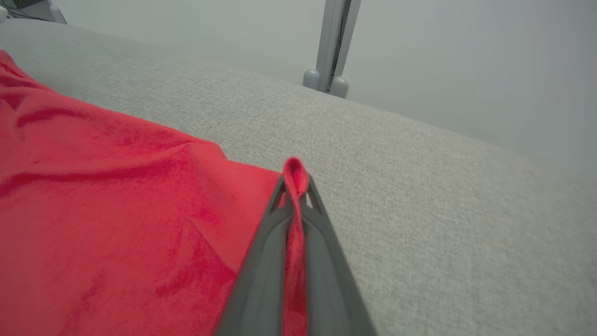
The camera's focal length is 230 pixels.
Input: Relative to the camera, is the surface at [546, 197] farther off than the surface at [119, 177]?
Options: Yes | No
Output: Yes
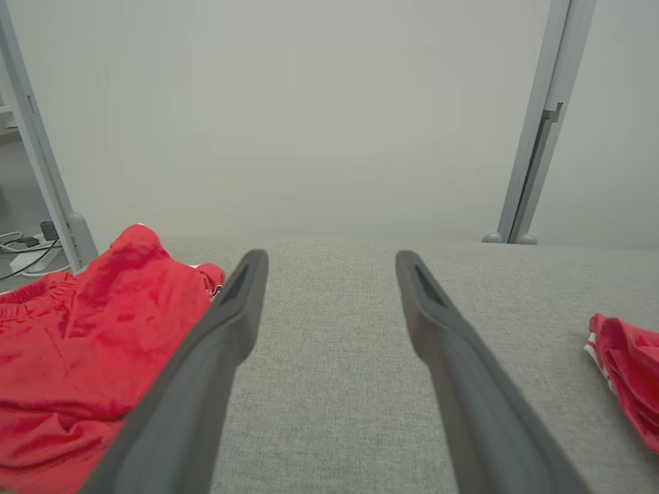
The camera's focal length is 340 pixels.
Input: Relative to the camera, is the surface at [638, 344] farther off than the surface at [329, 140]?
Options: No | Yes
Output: No
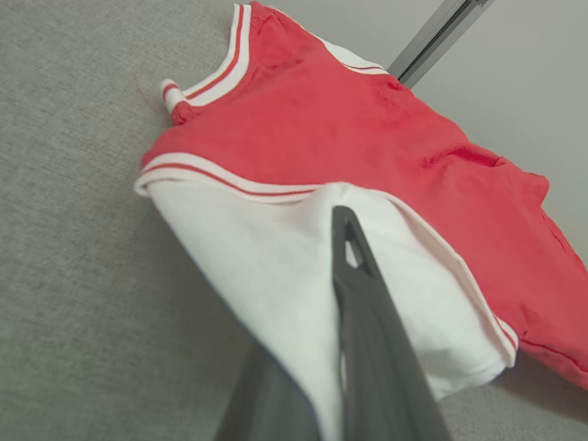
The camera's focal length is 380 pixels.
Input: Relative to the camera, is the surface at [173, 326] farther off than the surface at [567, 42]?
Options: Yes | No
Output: No
